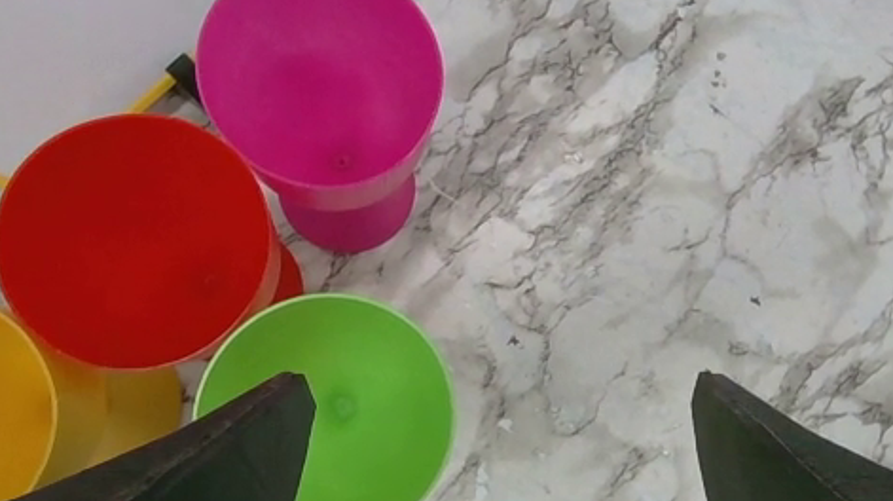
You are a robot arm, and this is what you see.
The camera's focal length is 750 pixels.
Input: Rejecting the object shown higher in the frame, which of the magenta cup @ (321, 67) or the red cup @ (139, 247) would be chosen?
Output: The red cup.
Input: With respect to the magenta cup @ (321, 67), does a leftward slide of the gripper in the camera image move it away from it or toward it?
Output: Toward it.
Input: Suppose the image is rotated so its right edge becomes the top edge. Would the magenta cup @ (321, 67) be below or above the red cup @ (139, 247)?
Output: Above.
